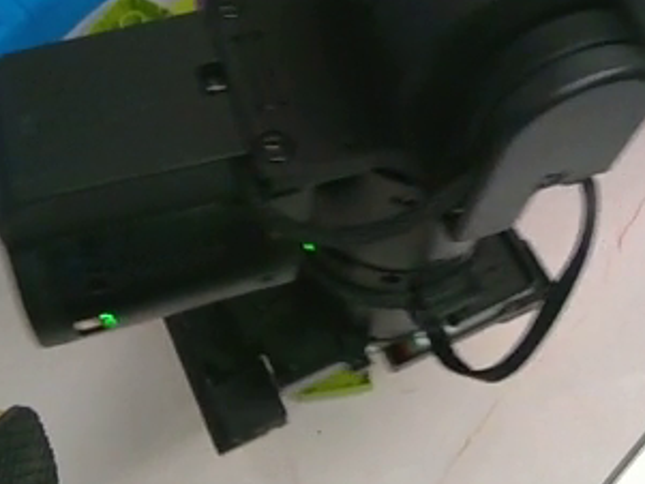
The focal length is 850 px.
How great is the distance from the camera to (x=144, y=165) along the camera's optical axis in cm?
16.8

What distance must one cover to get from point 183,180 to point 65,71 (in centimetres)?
3.4

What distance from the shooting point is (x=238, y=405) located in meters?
0.300

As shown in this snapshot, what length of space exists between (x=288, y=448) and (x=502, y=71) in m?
0.283

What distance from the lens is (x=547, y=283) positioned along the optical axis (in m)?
0.305

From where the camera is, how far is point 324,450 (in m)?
0.385

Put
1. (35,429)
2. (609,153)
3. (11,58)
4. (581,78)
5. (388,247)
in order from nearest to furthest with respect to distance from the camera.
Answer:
1. (35,429)
2. (581,78)
3. (609,153)
4. (11,58)
5. (388,247)

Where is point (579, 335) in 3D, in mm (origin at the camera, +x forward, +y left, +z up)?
(390, -120, -44)

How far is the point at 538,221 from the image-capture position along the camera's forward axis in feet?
1.350

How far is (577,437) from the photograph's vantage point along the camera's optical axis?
0.375 m

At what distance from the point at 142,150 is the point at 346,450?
0.245 meters

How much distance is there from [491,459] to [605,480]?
0.050 metres

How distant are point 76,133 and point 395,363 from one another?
0.525ft

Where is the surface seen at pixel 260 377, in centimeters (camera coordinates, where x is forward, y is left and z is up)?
(30.0, 2.0, -4.6)

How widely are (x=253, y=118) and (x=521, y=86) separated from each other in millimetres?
60

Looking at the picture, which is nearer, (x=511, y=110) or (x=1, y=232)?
(x=511, y=110)

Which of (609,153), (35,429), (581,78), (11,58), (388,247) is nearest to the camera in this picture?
(35,429)

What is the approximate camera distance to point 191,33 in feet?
0.593

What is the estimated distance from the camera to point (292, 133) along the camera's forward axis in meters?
0.170

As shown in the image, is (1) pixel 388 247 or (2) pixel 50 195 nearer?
(2) pixel 50 195

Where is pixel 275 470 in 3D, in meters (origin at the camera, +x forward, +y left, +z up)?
(0.384, 0.019, -0.097)

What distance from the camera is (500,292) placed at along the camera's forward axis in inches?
11.51

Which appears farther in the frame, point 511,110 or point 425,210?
point 425,210
